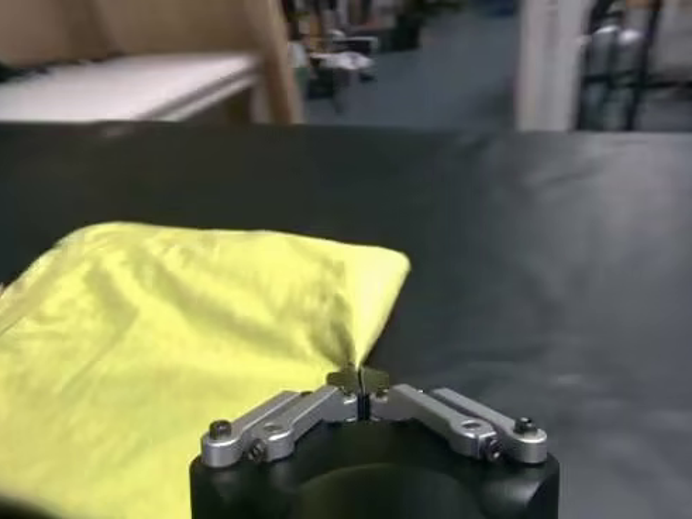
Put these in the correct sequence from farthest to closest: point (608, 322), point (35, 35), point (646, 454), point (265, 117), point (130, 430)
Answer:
point (35, 35), point (265, 117), point (608, 322), point (130, 430), point (646, 454)

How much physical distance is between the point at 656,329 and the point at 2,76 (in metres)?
1.685

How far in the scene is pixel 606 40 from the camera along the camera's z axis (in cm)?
310.0

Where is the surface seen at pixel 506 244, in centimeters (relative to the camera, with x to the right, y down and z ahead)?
(11.9, -1.1, 34.6)

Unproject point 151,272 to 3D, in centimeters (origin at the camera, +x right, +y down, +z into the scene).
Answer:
(-13.1, 0.9, 30.8)

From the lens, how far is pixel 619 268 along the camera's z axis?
30.8cm

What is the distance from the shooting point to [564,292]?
0.296m

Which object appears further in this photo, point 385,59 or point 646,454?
point 385,59

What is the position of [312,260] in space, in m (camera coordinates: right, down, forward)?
(-0.021, 0.000, 0.291)

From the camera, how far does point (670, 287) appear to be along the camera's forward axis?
0.289m

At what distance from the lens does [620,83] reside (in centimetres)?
290.5

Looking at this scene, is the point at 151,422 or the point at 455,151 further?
the point at 455,151

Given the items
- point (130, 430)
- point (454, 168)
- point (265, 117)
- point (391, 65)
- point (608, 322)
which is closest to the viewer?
point (130, 430)

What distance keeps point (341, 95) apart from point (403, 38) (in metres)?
1.580

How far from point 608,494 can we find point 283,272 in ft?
0.641

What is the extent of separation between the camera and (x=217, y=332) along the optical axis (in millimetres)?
275

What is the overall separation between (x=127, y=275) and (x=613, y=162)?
1.386ft

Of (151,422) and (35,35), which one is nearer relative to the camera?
(151,422)

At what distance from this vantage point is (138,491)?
22.4 centimetres

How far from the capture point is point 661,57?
9.638 ft

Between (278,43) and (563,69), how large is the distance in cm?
64.6

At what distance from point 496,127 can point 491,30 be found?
2842 mm

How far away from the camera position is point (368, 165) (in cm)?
49.2
